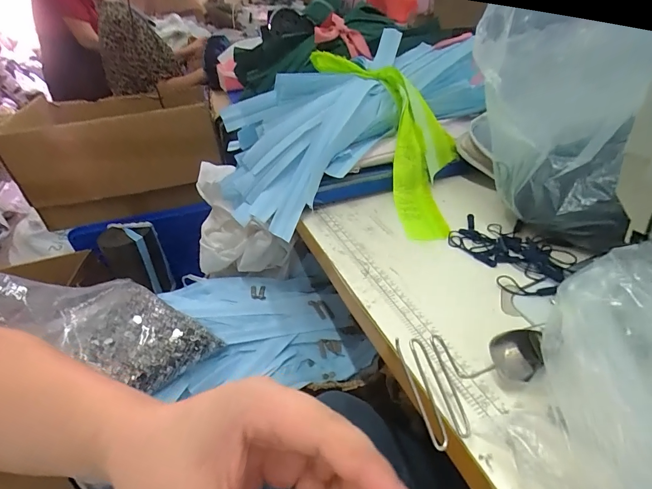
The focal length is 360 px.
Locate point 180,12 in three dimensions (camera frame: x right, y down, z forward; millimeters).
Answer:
(-820, -1305, 2021)

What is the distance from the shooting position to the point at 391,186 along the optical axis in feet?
1.708

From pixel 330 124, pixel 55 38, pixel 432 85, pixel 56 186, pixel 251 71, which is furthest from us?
pixel 55 38

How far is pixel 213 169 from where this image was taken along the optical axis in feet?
2.121

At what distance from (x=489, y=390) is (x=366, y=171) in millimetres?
336

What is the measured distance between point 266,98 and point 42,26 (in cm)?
151.7

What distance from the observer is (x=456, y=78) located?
1.869 ft

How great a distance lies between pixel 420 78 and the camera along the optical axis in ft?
1.921

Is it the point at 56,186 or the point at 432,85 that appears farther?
the point at 56,186

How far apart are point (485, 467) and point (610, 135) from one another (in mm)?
307

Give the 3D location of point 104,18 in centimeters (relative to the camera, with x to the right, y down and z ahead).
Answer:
(-73.3, -74.9, 119.0)

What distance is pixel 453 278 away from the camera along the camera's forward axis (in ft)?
1.229

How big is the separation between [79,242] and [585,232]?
1144mm

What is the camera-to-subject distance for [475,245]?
16.20 inches

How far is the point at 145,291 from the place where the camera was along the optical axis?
0.595 metres

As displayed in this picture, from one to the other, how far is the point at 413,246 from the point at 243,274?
382 mm

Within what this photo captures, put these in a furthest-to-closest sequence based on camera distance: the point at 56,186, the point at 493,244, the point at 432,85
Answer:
the point at 56,186, the point at 432,85, the point at 493,244

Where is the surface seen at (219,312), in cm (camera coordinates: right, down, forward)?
(-18.6, 11.9, 62.8)

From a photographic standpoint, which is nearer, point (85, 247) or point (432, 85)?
point (432, 85)

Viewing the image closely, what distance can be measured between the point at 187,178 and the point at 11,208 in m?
1.487

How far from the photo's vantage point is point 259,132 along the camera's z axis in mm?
474

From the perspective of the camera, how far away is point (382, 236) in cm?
45.2

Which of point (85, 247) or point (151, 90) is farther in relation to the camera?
point (151, 90)
